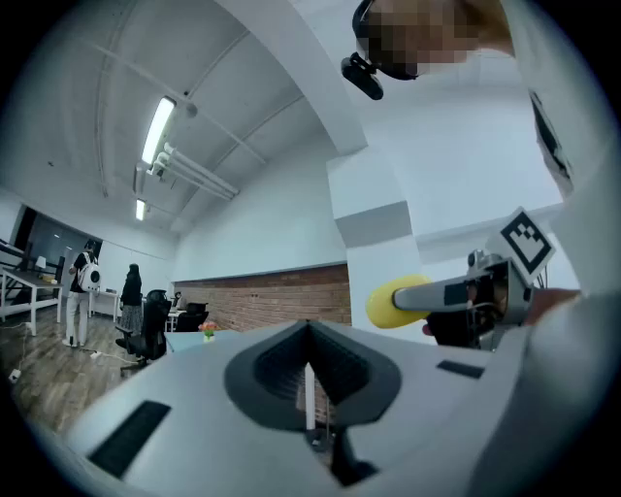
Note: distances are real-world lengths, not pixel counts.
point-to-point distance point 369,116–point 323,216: 1.42 meters
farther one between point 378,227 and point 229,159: Point 229,159
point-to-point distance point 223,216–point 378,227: 2.38 meters
